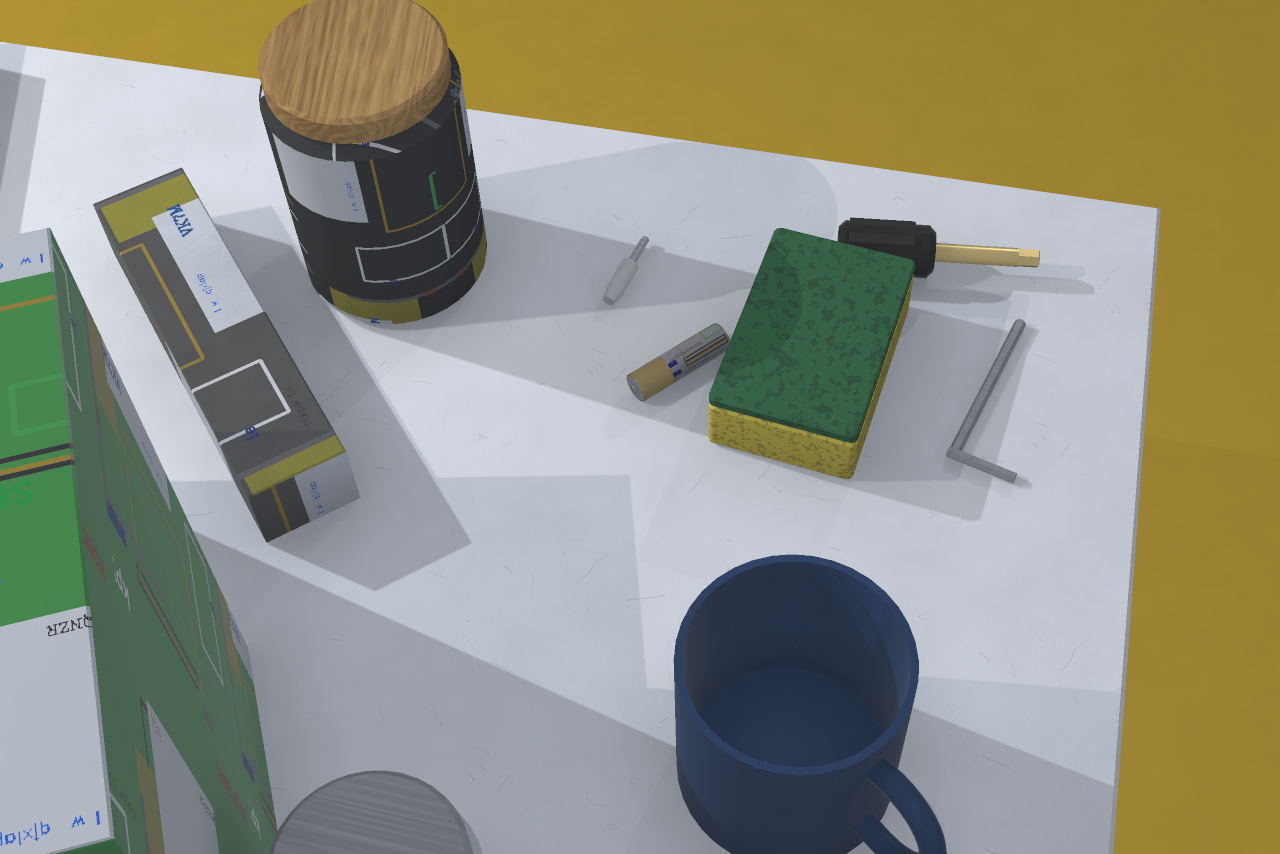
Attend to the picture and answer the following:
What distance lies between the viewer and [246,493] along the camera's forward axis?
72.7 centimetres

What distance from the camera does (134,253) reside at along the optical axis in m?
0.803

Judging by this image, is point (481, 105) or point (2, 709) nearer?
point (2, 709)

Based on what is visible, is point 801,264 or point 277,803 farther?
point 801,264

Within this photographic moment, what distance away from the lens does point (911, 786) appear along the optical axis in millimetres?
602

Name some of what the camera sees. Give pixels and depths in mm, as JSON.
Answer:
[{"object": "screwdriver", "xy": [926, 246], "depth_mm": 810}, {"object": "sponge", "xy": [811, 352], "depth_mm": 763}]

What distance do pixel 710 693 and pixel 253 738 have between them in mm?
182

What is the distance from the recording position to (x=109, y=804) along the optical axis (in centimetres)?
40.4

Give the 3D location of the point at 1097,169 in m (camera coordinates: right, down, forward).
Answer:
(0.479, -0.269, 1.810)

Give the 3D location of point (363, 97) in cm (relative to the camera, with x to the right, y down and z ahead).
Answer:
(-11.5, -13.7, 71.7)

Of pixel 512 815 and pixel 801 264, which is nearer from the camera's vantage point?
pixel 512 815

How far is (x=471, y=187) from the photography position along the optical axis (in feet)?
2.587

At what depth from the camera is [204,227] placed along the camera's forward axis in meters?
0.810

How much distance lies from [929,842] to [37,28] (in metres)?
1.695

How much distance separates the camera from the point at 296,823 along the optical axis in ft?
1.775

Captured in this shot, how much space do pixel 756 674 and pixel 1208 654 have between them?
0.903 m

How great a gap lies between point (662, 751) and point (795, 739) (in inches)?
2.11

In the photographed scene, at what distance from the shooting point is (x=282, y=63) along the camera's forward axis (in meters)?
0.730
